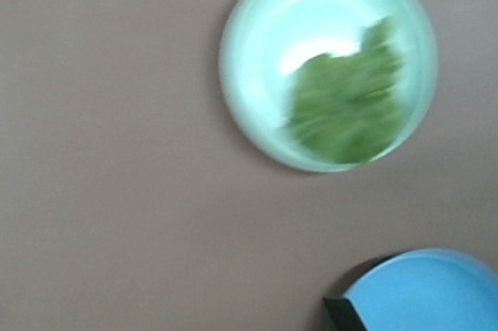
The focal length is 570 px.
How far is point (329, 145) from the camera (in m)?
0.528
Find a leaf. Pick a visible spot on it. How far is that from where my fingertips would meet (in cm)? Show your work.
Where the fingertips would meet: pixel (154, 323), depth: about 16.4 cm
Leaf: pixel (346, 117), depth: about 53.2 cm
Ahead = object depth - fingertip depth = 53.2 - 16.4 = 36.8 cm
Right of the fingertips: about 15.8 cm
Down from the fingertips: about -5.5 cm
Straight-line distance = sqrt(ahead^2 + right^2 + down^2) = sqrt(36.8^2 + 15.8^2 + (-5.5)^2) = 40.4 cm
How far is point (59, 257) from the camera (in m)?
0.511
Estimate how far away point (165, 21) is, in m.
0.530
